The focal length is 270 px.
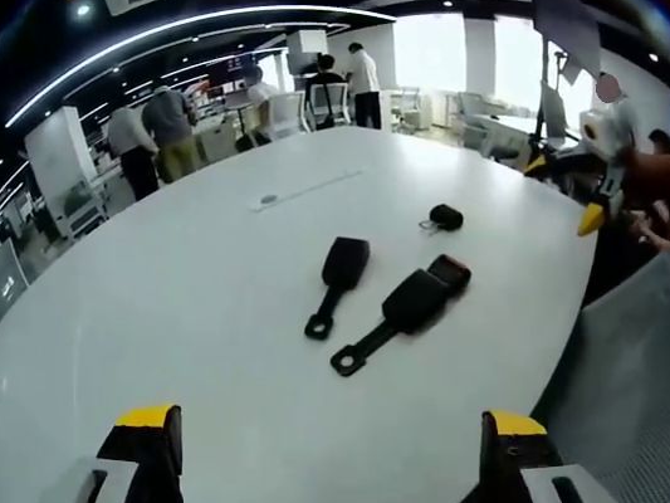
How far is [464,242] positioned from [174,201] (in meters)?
0.770

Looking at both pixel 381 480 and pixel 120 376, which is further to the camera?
pixel 120 376

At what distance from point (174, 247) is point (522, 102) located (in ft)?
16.254

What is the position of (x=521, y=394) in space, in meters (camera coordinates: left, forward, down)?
(-0.199, 0.200, 0.142)

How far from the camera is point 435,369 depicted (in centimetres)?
24.3

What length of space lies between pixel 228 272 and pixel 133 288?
20.9 cm

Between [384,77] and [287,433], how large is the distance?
544.8 centimetres

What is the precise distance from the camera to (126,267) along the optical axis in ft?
1.479

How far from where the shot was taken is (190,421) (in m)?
0.209

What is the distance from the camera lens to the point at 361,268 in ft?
1.158

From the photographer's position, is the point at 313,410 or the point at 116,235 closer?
the point at 313,410

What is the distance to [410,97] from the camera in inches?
156.93

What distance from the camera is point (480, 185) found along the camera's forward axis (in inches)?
23.09

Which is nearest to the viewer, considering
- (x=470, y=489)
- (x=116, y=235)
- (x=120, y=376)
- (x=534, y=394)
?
(x=470, y=489)

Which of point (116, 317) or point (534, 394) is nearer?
point (534, 394)

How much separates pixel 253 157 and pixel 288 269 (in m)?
0.684

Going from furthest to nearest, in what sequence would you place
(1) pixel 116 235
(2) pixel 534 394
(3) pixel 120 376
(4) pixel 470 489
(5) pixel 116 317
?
(1) pixel 116 235 > (5) pixel 116 317 > (3) pixel 120 376 > (2) pixel 534 394 > (4) pixel 470 489

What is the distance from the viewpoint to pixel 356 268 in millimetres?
345

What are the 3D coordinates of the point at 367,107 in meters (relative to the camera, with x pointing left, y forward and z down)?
(-0.449, 3.272, -1.992)

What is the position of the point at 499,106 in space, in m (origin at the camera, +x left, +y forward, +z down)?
(-2.730, 3.366, -2.532)

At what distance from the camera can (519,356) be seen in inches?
9.24

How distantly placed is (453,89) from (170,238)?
4.949m

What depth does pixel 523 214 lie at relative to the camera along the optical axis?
473 mm
